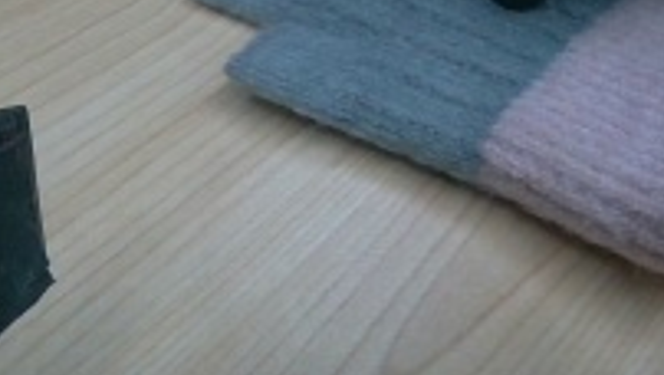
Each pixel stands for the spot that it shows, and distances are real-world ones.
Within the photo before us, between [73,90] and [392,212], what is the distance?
8.9cm

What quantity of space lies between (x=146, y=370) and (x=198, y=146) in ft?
0.18

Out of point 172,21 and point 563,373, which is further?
point 172,21

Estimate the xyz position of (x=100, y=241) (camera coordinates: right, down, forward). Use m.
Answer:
(-0.048, 0.011, 0.150)

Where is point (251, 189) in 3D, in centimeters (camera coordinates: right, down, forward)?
(-1.8, 0.0, 15.8)

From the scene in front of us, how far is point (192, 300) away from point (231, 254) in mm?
13

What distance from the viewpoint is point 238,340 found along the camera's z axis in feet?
0.44

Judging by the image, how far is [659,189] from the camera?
0.13m

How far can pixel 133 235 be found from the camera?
0.15 meters

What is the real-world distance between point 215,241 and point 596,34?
99 mm

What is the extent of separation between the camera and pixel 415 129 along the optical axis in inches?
6.15

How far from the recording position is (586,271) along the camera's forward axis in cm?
14.3

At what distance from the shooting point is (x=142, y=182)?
0.16 m

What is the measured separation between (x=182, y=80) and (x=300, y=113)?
0.03 m

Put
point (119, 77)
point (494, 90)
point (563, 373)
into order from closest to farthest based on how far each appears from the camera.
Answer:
point (563, 373) → point (494, 90) → point (119, 77)

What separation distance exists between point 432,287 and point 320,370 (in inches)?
1.07

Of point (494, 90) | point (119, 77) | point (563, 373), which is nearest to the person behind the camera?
point (563, 373)

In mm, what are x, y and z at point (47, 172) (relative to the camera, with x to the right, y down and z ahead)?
(-65, -4, 163)

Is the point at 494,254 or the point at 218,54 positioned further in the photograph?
the point at 218,54

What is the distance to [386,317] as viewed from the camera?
0.452 ft

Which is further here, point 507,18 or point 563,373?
point 507,18

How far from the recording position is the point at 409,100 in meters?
0.16

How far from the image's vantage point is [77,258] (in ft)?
0.48
